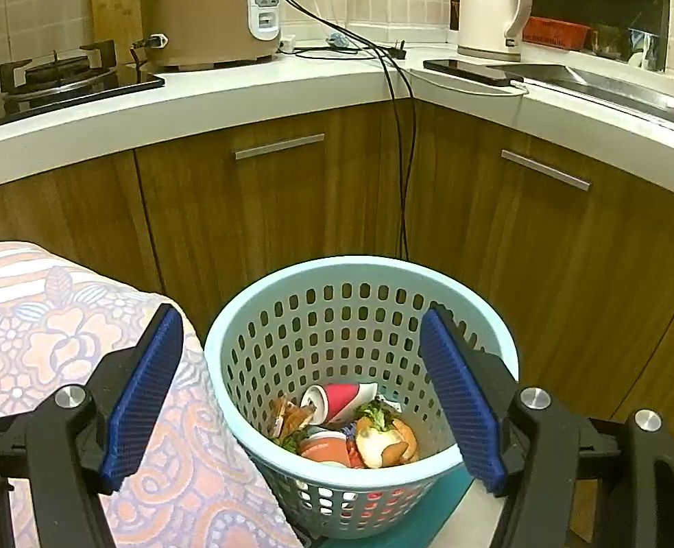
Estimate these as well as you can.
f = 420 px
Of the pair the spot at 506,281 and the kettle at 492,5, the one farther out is the kettle at 492,5.
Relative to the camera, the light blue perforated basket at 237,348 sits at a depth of 391 mm.
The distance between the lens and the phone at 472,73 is 538 mm.
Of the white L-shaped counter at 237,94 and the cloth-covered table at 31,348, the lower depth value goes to the cloth-covered table.
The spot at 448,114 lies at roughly 602 mm from the camera.
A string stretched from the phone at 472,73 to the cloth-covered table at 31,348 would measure 618 mm.
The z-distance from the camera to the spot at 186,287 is 591 mm.
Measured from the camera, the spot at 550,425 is 71 mm away.
